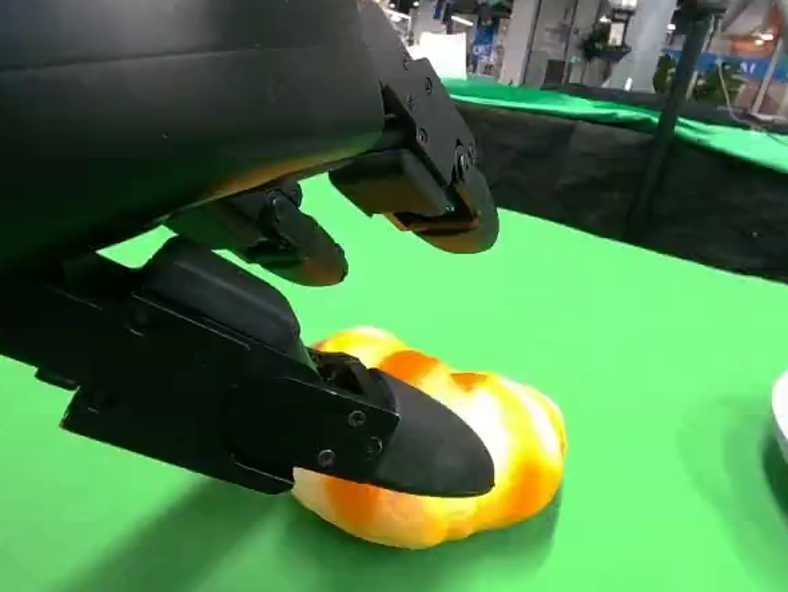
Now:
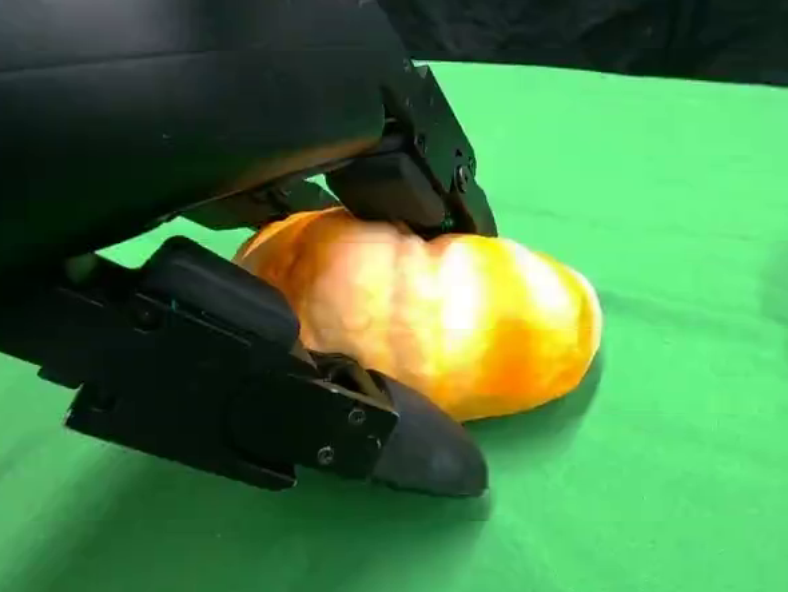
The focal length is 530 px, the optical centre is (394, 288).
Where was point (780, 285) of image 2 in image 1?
[697, 428]
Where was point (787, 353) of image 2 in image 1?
[696, 478]
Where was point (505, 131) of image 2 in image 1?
[497, 269]
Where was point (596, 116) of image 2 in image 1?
[570, 268]
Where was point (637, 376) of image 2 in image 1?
[590, 480]
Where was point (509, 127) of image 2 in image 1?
[500, 266]
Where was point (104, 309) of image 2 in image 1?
on the gripper
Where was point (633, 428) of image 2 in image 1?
[586, 516]
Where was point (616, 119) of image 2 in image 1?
[585, 273]
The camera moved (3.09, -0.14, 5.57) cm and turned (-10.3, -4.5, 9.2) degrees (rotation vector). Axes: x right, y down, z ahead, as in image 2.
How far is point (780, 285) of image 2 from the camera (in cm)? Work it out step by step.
Same point in image 1: (697, 428)
Lens distortion: small
With the camera's turn undone = (697, 428) rotated by (10.3, 4.5, -9.2) degrees = (759, 280)
Shift in x = 759 - 780 = -21 px
Pixels from centre = 759 - 394 = 365 px
Depth = (focal length * move right - pixels from centre * move ahead) / shift = (530 * 3.09 - 365 * 5.57) / (-21) = (1637.7 - 2033.05) / (-21) = -395.35 / (-21) = 18.8 cm
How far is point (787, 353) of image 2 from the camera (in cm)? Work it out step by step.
Same point in image 1: (696, 478)
Lens distortion: small
With the camera's turn undone = (696, 478) rotated by (10.3, 4.5, -9.2) degrees = (760, 329)
Shift in x = 760 - 787 = -27 px
Pixels from centre = 760 - 394 = 366 px
Depth = (focal length * move right - pixels from centre * move ahead) / shift = (530 * 3.09 - 366 * 5.57) / (-27) = (1637.7 - 2038.62) / (-27) = -400.92 / (-27) = 14.8 cm
